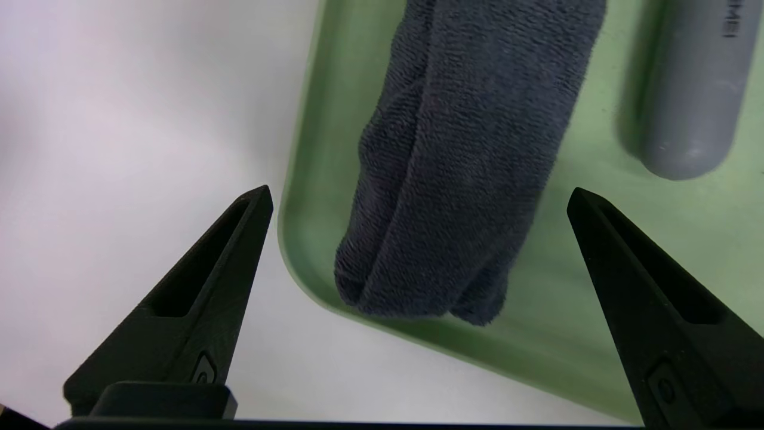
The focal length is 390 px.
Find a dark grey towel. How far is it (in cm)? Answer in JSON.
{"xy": [465, 130], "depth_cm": 9.6}
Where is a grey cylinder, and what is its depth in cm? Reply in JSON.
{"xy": [704, 54], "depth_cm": 10.6}
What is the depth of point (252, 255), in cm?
10.2
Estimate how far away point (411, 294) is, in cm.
11.8
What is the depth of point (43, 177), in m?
0.204
